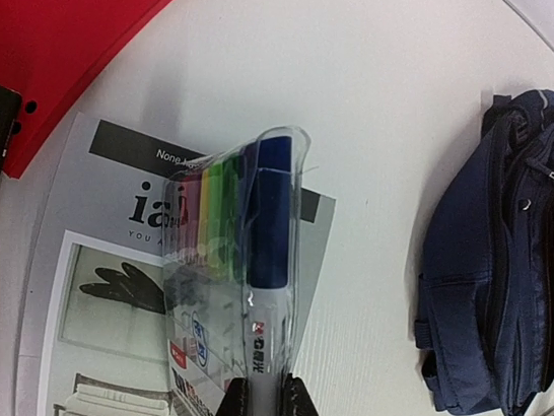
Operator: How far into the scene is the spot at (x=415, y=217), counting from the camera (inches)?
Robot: 11.3 in.
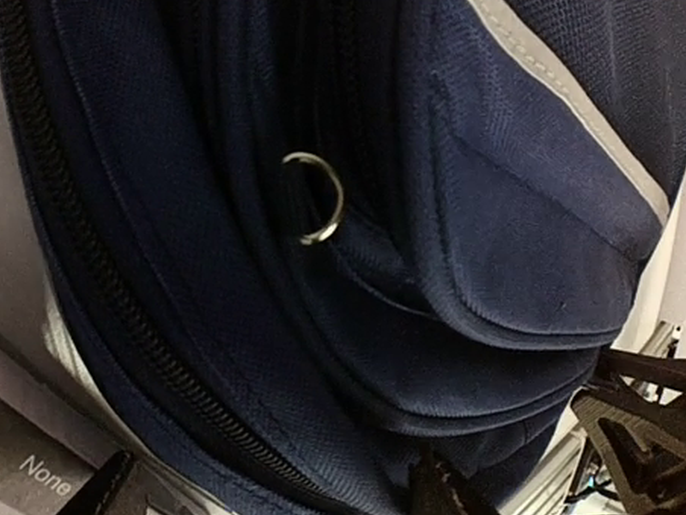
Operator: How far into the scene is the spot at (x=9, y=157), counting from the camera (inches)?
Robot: 3.7 in.
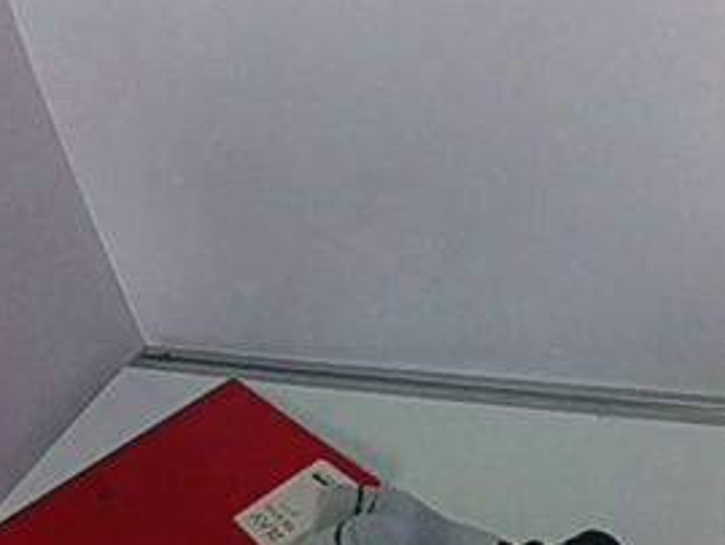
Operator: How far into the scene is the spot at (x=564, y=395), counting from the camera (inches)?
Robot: 27.6 in.
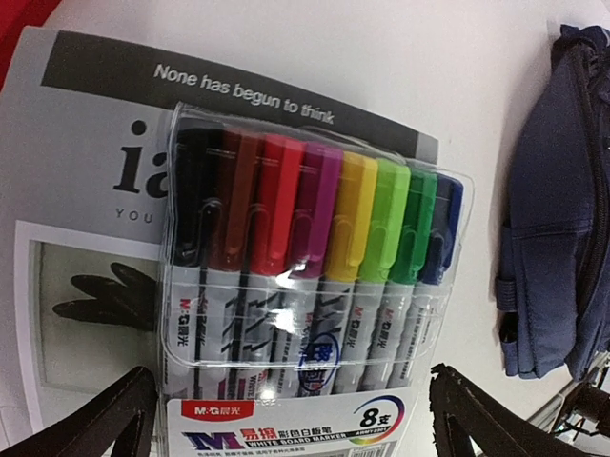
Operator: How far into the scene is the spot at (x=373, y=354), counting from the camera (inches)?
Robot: 4.0 in.
